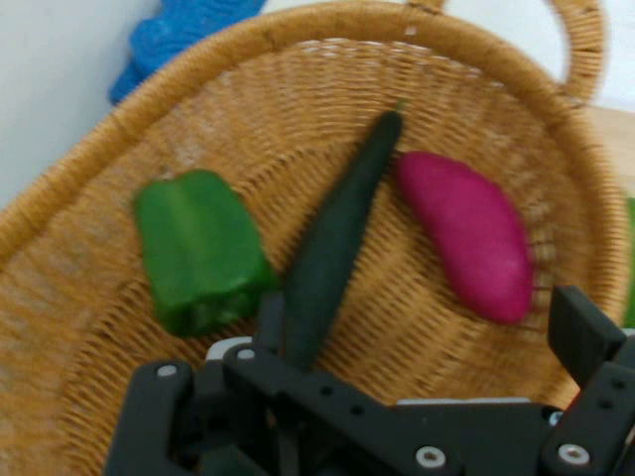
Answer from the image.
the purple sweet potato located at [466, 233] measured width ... 5 centimetres
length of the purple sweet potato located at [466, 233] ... 10 centimetres
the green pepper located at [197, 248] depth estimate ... 29 centimetres
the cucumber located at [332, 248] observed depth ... 31 centimetres
